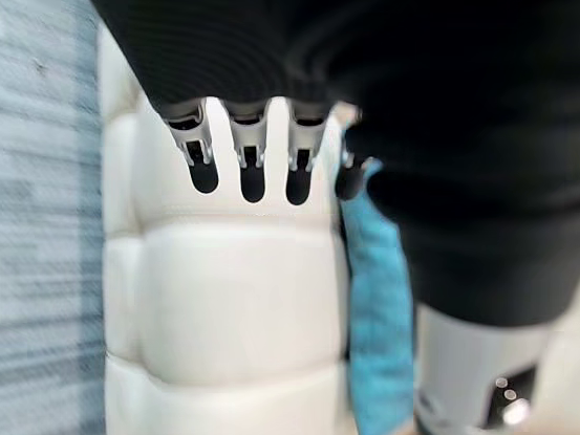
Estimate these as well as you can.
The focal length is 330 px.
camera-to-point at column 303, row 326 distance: 41.2 cm
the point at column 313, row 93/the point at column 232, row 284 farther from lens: the point at column 232, row 284
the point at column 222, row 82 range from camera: 8.3 cm
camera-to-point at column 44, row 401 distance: 53.4 cm
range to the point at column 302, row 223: 43.2 cm
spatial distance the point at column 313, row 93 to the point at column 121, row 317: 51.5 cm
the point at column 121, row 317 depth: 48.9 cm
